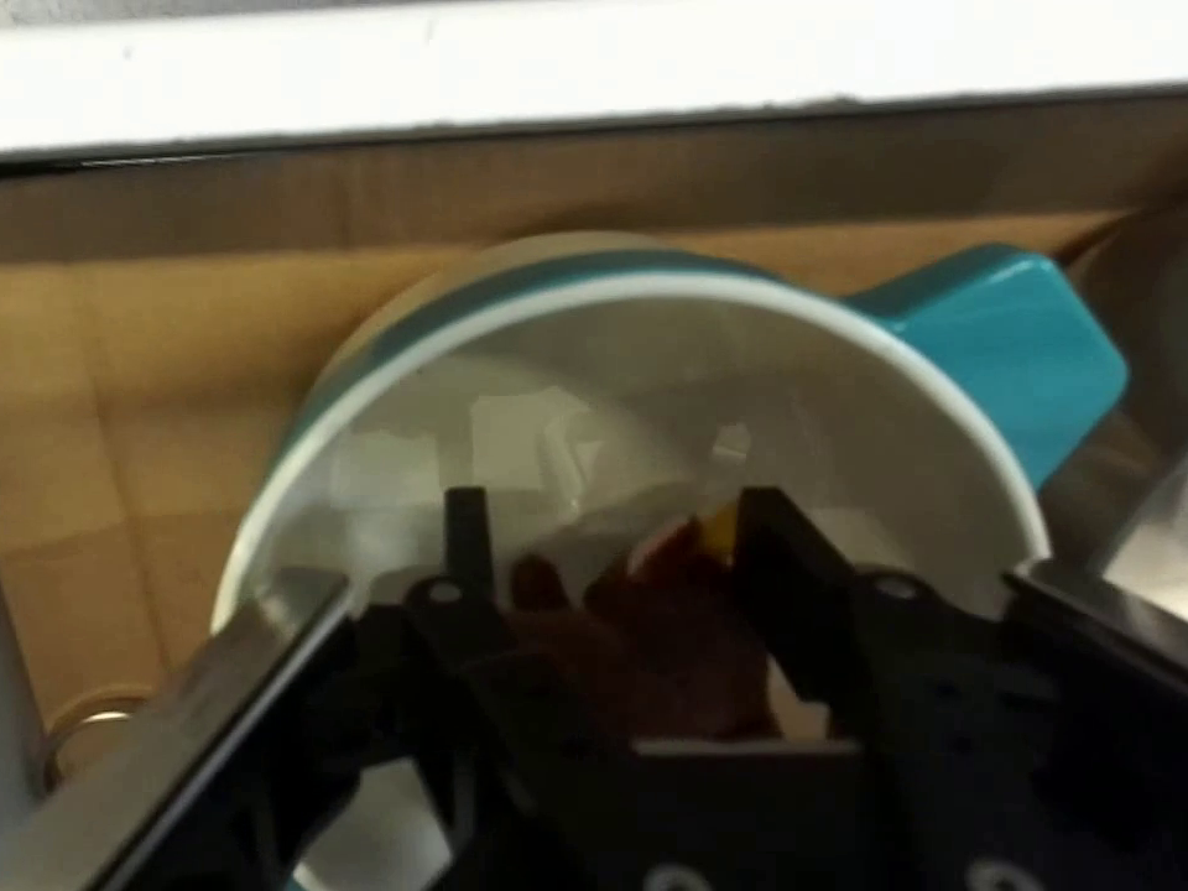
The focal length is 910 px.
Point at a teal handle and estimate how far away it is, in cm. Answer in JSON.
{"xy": [1004, 353], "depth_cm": 15.8}
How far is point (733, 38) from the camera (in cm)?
9.6
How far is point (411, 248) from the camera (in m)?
0.173
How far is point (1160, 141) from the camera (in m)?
0.172
